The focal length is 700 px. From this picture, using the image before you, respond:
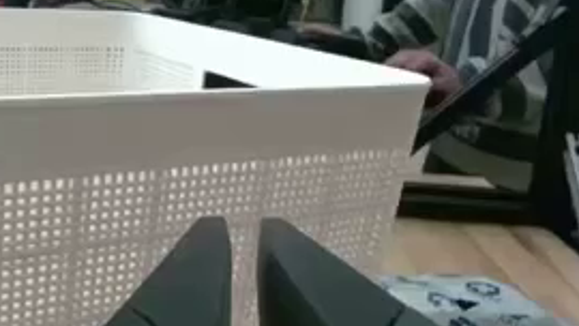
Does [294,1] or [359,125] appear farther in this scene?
[294,1]

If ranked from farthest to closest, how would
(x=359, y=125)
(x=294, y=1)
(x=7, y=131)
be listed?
(x=294, y=1) > (x=359, y=125) > (x=7, y=131)

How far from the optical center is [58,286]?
184mm

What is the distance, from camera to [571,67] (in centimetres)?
75.2

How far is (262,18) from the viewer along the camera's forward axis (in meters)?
0.604

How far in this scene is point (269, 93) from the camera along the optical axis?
0.207m

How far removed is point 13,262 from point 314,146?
0.100 metres

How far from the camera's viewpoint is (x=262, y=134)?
0.211 metres

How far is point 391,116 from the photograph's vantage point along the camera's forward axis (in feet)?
0.800

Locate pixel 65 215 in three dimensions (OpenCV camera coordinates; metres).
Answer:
(-0.059, 0.014, 0.178)

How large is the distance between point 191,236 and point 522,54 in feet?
2.392

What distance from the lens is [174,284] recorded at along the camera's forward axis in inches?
3.16

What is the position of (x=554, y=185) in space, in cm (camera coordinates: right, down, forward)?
(26.4, 2.2, 75.4)

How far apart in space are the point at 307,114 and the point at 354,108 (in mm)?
19

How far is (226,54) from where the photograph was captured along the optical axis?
1.123 ft

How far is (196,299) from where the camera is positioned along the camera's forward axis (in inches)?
3.01

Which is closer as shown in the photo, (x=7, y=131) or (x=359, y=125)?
(x=7, y=131)

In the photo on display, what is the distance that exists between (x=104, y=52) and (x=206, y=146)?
213 mm

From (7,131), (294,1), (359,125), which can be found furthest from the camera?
(294,1)

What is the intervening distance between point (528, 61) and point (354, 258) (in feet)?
1.914

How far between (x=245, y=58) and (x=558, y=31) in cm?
51.8

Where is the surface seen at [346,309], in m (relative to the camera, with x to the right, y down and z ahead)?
(0.006, 0.016, 0.077)
